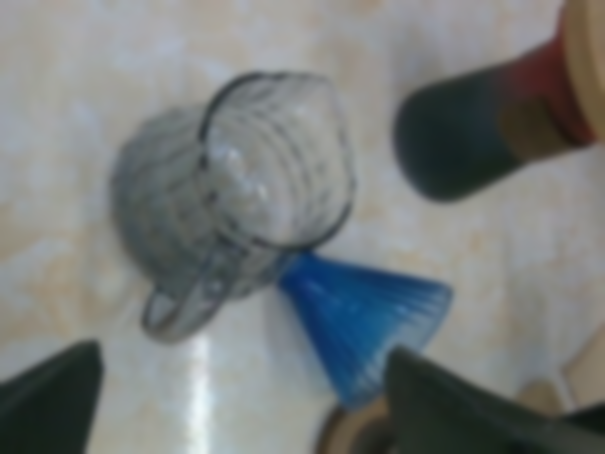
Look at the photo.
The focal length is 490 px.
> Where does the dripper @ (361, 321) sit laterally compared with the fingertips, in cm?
right by 7.0
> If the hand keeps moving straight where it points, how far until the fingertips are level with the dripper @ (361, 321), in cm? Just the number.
8.8
